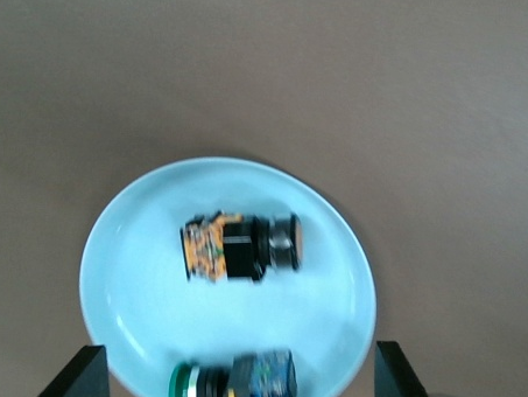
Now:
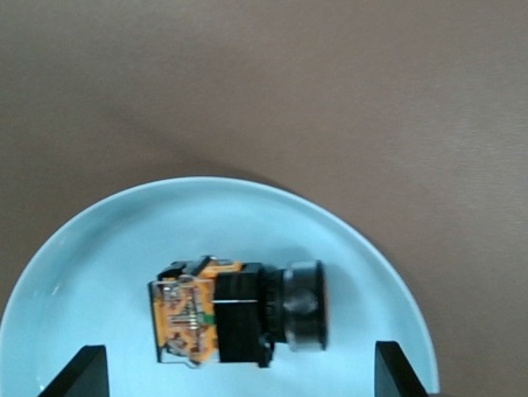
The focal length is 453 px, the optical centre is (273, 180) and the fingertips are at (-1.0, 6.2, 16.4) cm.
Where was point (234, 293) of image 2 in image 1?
[236, 236]
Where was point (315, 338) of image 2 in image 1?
[289, 264]
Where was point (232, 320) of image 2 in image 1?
[235, 254]
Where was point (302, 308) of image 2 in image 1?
[281, 246]
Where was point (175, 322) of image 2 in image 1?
[198, 254]
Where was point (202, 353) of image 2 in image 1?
[216, 274]
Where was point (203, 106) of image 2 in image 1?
[215, 105]
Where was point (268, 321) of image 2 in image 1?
[259, 253]
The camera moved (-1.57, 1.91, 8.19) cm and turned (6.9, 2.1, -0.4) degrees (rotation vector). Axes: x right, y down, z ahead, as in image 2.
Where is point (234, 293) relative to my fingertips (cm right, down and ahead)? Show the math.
Match in image 1: (236, 236)
Lens distortion: small
Corrected for the turn = (236, 236) rotated by (-6.9, -2.1, 0.4) degrees = (218, 292)
Parallax in x = 218 - 234 = -16 px
Pixels from centre = 218 - 273 = -55 px
Depth = (focal length · move right - pixels from centre · move ahead) / parallax = (453 · (-1.57) - (-55) · 8.19) / (-16) = (-711.21 - (-450.45)) / (-16) = -260.76 / (-16) = 16.3 cm
Right of the camera = (x - centre x) · depth / focal length = (234 - 273) · 16.3 / 453 = -1.4 cm
Down from the camera = (y - centre y) · depth / focal length = (293 - 180) · 16.3 / 453 = 4.1 cm
From the fingertips = (right, down, depth) - fingertips = (-1.4, 4.1, 16.3) - (-1.0, 6.2, 16.4) = (-0.4, -2.1, -0.1) cm
If I closed now, would that point be between the fingertips? no
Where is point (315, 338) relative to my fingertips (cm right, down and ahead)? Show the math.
Match in image 1: (289, 264)
Lens distortion: small
Corrected for the turn = (289, 264) rotated by (-6.9, -2.1, 0.4) degrees = (272, 322)
Parallax in x = 272 - 315 = -43 px
Pixels from centre = 272 - 273 = -1 px
Depth = (focal length · move right - pixels from centre · move ahead) / parallax = (453 · (-1.57) - (-1) · 8.19) / (-43) = (-711.21 - (-8.19)) / (-43) = -703.02 / (-43) = 16.3 cm
Right of the camera = (x - centre x) · depth / focal length = (315 - 273) · 16.3 / 453 = 1.5 cm
Down from the camera = (y - centre y) · depth / focal length = (338 - 180) · 16.3 / 453 = 5.7 cm
From the fingertips = (right, down, depth) - fingertips = (1.5, 5.7, 16.3) - (-1.0, 6.2, 16.4) = (2.5, -0.5, -0.1) cm
If I closed now, would that point be between the fingertips? maybe
